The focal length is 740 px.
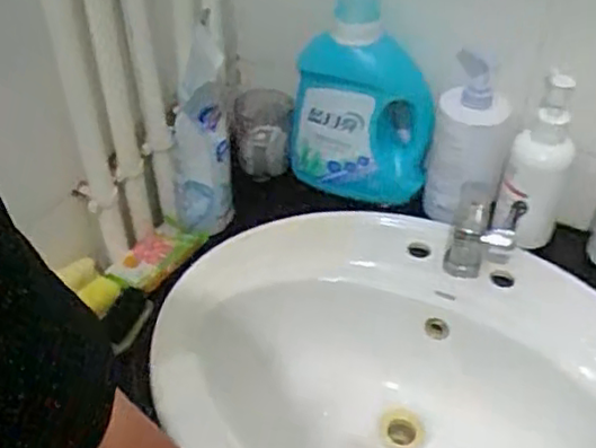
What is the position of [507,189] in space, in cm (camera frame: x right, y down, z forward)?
(24.6, -4.1, 87.6)

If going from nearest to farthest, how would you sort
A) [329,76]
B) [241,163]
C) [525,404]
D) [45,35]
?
1. [45,35]
2. [525,404]
3. [329,76]
4. [241,163]

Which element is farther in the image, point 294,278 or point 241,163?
point 241,163

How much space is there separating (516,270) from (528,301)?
3.9cm

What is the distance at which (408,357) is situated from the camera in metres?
0.879

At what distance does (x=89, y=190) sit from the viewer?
827 millimetres

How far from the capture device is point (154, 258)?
871 mm

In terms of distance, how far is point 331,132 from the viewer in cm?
94.0

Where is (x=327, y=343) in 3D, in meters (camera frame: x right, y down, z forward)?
(0.035, 0.142, 0.884)

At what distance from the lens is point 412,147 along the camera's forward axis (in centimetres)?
92.1

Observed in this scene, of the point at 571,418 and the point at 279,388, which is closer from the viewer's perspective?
the point at 571,418

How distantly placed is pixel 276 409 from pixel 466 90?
43.1 centimetres

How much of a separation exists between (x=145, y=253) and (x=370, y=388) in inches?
12.26

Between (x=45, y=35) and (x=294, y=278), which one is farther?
(x=294, y=278)

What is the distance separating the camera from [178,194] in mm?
907

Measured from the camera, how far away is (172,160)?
89.4 cm

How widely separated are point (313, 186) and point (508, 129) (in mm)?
281

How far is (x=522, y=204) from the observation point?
0.822 metres

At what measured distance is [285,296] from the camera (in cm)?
87.2

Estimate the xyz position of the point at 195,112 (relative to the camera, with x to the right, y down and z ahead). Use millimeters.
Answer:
(-118, -129, 858)

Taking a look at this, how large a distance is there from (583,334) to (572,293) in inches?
2.23

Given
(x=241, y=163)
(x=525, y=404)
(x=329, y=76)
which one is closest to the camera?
(x=525, y=404)

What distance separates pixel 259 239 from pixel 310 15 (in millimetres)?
300
